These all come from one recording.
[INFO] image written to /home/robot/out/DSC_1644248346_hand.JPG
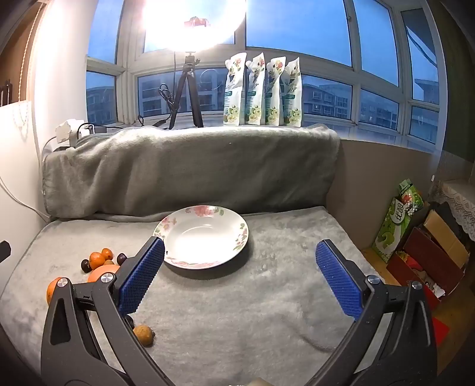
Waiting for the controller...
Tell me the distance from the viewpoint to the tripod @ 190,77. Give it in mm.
384
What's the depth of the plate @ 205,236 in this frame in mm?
348
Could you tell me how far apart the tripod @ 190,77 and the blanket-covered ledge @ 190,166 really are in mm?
231
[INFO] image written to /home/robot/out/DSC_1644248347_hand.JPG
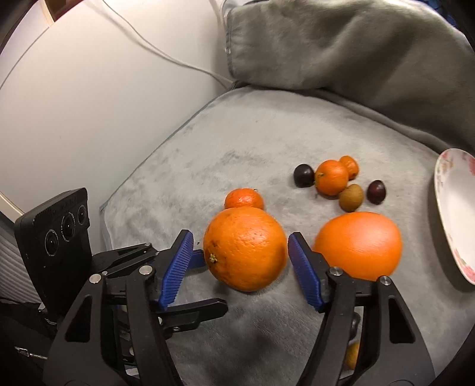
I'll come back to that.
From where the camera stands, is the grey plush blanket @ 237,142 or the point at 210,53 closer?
grey plush blanket @ 237,142
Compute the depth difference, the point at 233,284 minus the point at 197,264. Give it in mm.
-37
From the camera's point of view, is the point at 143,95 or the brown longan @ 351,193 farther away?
point at 143,95
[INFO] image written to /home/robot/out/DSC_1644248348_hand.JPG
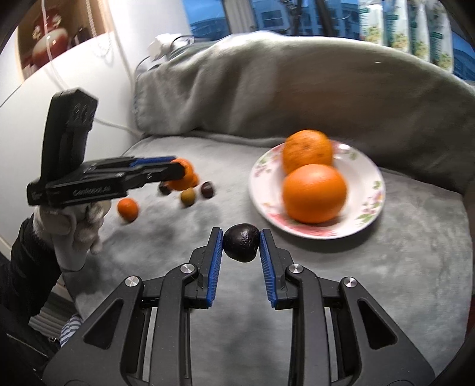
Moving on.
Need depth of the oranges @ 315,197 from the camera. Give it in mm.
164
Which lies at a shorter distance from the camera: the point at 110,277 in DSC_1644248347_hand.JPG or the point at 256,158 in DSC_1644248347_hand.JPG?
point at 110,277 in DSC_1644248347_hand.JPG
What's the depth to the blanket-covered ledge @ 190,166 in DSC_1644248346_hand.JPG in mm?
363
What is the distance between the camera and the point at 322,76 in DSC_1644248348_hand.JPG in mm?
200
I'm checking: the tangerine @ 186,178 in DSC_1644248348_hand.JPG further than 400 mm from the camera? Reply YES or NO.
NO
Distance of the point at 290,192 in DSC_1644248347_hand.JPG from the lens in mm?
200
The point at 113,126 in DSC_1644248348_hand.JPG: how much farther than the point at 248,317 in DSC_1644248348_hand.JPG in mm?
279
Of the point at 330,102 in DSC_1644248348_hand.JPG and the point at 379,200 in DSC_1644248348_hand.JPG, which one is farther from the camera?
point at 330,102 in DSC_1644248348_hand.JPG
